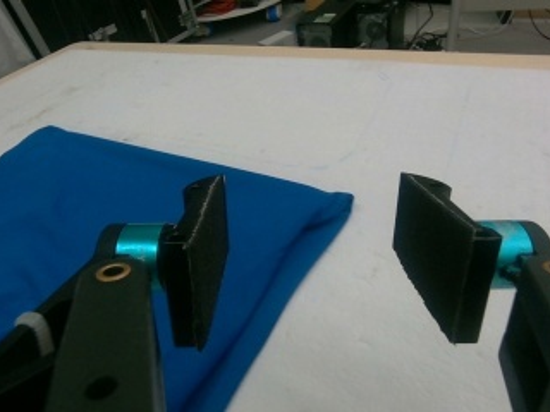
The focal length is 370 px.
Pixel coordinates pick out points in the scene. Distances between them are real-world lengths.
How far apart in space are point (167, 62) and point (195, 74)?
0.08 m

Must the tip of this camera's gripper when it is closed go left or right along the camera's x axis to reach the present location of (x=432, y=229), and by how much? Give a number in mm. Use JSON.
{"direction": "right", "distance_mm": 30}

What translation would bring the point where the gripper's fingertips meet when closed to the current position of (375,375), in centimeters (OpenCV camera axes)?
(3.8, 7.0, 5.9)

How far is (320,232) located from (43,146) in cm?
30.3

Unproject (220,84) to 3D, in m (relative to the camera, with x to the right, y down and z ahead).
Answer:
(-0.064, -0.143, 0.440)

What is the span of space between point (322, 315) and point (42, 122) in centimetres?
42.7

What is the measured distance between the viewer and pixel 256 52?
0.50 metres

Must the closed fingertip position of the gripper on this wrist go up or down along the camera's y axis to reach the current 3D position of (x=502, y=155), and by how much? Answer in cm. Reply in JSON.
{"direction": "up", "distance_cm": 4.5}

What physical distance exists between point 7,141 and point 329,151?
37.5 cm

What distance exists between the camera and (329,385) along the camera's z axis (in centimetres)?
17.2

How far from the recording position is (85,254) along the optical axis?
25.8 centimetres

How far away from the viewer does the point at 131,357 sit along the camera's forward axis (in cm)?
5.2

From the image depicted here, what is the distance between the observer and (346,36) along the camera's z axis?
165.2 cm

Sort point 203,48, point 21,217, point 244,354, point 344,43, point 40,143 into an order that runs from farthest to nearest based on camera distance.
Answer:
point 344,43 → point 203,48 → point 40,143 → point 21,217 → point 244,354

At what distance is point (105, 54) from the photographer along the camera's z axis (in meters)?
0.62

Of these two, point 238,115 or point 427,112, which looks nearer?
point 427,112

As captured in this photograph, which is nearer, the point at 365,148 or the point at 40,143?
the point at 365,148

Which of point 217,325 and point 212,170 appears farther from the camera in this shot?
point 212,170

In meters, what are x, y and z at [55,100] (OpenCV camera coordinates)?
(-0.295, -0.142, 0.497)

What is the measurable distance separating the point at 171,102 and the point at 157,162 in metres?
0.13

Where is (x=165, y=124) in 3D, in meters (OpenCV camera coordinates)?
(-0.114, -0.085, 0.388)

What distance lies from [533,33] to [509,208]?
210.9 cm

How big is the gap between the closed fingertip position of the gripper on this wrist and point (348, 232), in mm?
133

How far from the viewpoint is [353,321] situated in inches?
7.62

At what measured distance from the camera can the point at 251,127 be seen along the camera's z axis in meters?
0.35

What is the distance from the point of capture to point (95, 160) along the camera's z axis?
0.34 meters

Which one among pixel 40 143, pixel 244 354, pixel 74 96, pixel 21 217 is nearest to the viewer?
pixel 244 354
